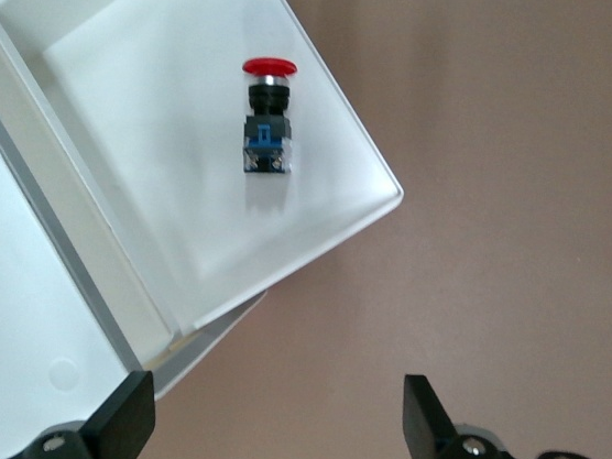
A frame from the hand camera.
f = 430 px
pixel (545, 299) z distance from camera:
44.2 centimetres
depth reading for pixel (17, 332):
20.6 centimetres
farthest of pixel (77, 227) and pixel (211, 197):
pixel (211, 197)
